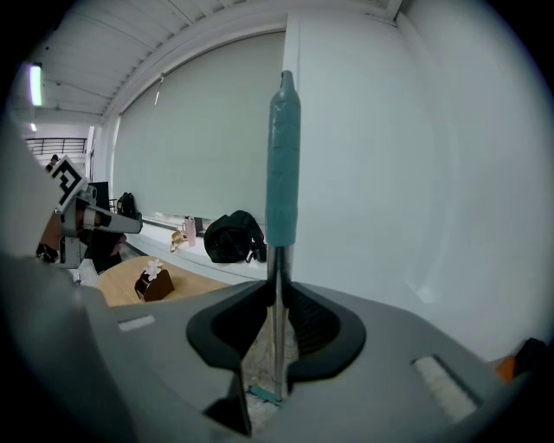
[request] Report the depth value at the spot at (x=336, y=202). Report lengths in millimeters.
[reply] 664
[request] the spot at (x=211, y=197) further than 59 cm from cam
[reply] yes
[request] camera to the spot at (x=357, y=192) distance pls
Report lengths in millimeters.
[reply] 629
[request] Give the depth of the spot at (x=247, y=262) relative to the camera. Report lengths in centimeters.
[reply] 91
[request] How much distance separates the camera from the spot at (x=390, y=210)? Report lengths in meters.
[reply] 0.60
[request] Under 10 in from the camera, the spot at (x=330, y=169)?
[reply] no
